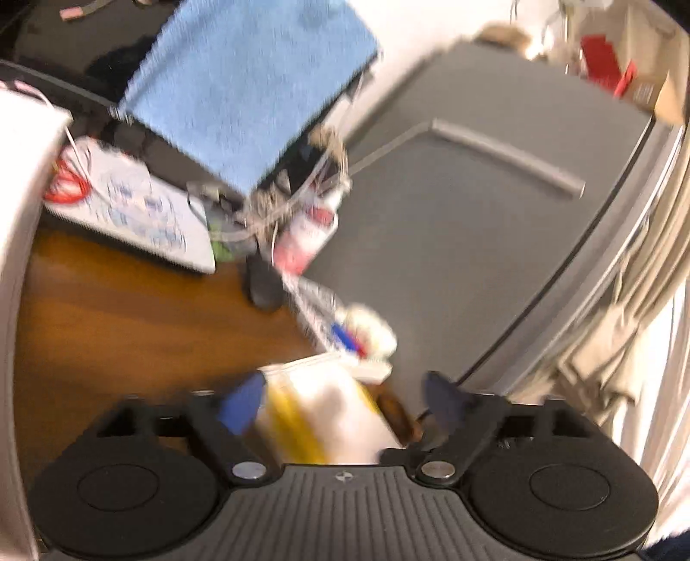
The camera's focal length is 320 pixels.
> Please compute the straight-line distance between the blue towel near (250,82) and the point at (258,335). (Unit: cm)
36.5
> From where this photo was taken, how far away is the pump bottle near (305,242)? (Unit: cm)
53.2
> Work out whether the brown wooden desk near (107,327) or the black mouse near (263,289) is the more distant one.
black mouse
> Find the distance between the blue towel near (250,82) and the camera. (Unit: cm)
37.9
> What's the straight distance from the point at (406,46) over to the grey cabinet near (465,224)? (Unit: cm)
50.8
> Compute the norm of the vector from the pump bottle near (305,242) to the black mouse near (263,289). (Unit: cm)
15.1
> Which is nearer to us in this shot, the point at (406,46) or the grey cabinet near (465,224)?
grey cabinet near (465,224)
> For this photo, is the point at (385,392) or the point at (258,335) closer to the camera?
point at (258,335)
